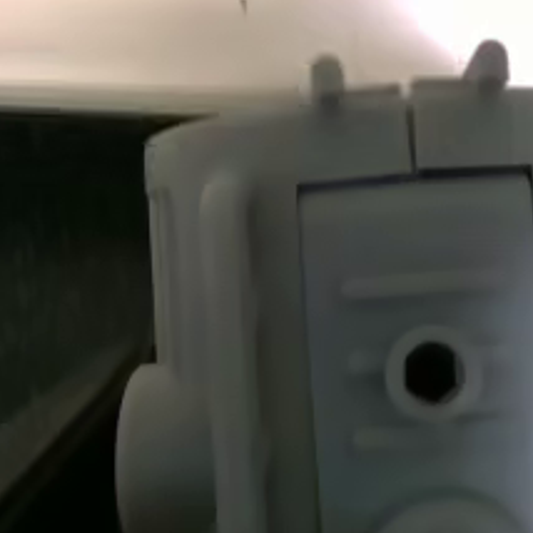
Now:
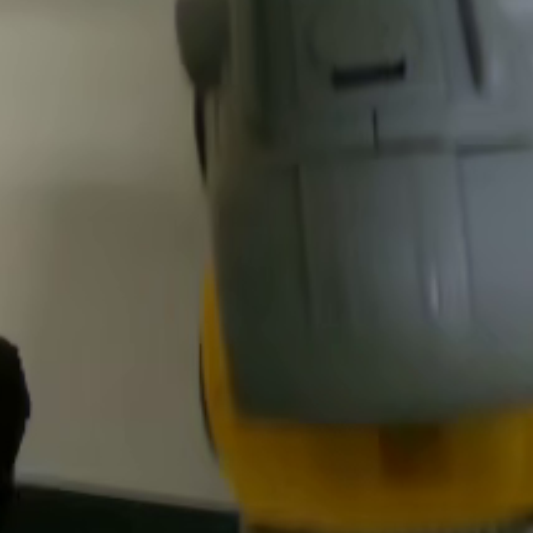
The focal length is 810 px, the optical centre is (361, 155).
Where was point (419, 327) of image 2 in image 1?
out of view
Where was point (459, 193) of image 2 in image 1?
out of view
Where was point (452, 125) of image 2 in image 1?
out of view
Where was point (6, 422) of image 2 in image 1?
on the gripper
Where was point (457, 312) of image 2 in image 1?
out of view
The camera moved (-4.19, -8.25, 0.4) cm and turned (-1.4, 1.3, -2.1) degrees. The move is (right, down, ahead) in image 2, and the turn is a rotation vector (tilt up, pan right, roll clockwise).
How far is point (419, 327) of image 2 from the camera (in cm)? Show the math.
Match in image 1: out of view, so can't triangulate
Depth by eye ≈ 8.7 cm
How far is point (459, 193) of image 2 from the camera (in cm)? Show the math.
Match in image 1: out of view, so can't triangulate
Depth by eye ≈ 9.0 cm
